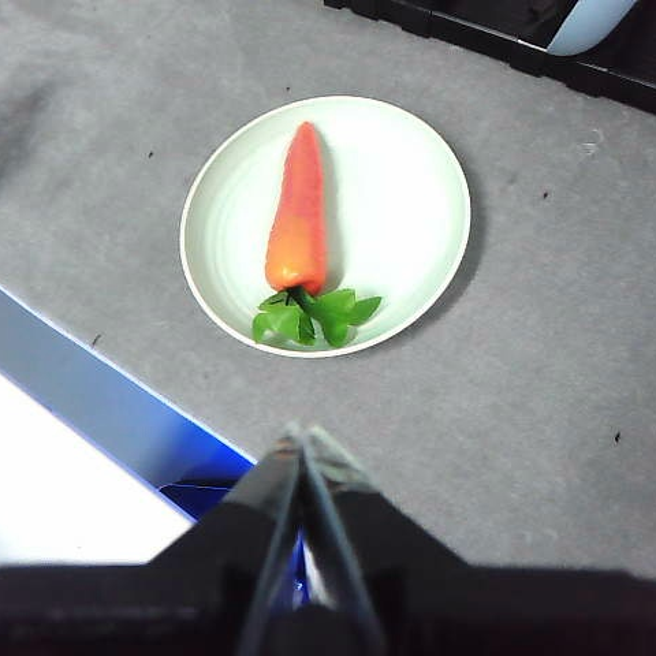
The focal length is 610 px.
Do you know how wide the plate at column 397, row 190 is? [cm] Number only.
19.4
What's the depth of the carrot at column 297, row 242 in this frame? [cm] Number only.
39.3
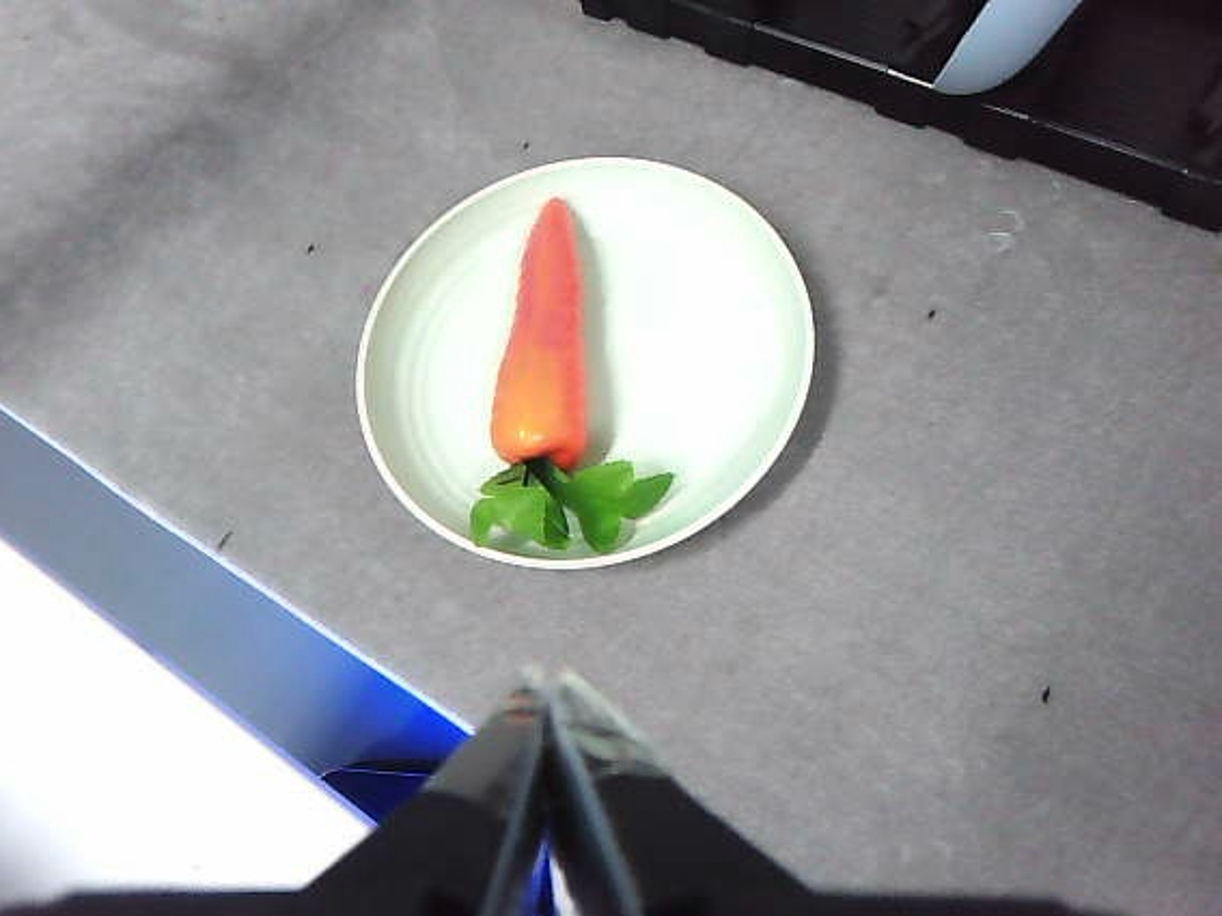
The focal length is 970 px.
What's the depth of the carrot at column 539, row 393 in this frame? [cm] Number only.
39.3
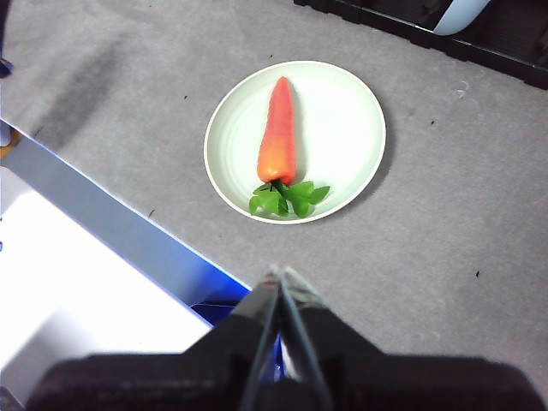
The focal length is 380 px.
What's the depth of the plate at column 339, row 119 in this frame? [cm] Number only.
43.4
